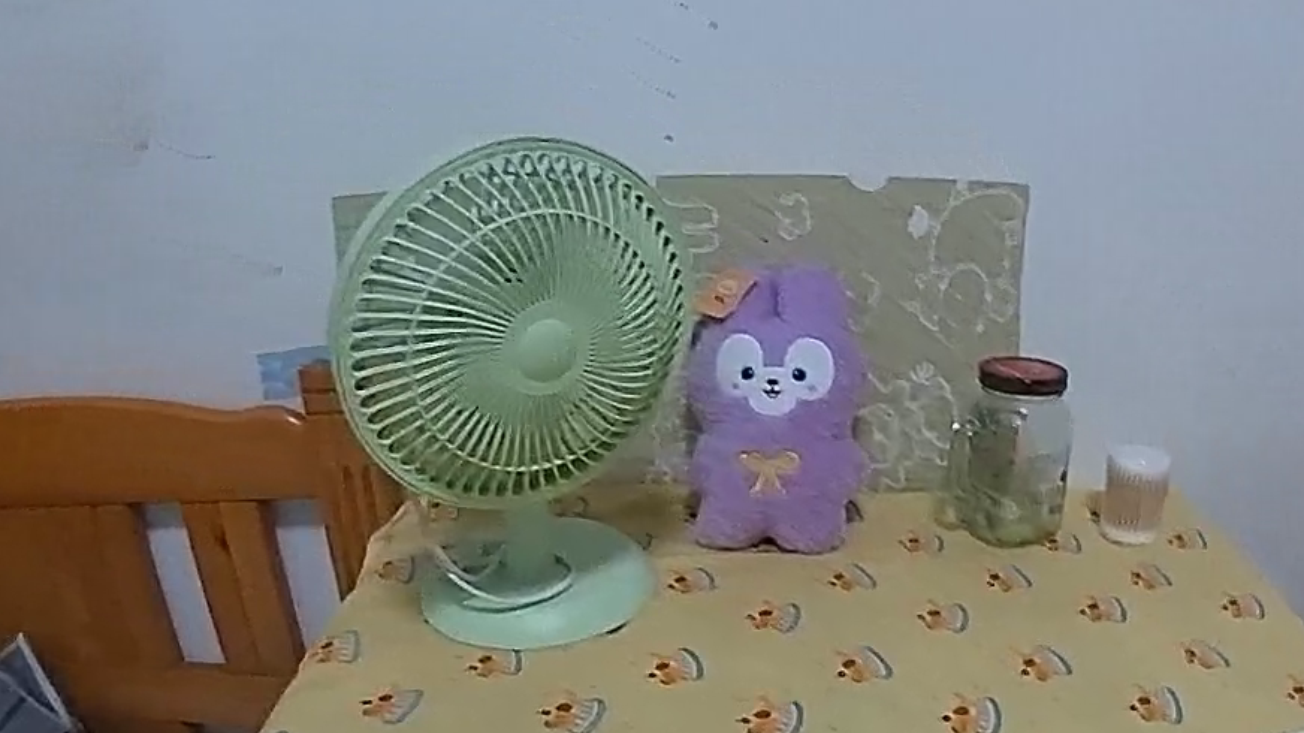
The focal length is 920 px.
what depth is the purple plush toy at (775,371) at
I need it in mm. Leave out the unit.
706
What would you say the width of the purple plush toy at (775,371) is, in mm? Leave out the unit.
126
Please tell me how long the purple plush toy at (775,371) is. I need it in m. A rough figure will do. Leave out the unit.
0.22
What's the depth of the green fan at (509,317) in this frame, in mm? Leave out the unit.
478
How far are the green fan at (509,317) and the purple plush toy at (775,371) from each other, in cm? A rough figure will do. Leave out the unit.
27
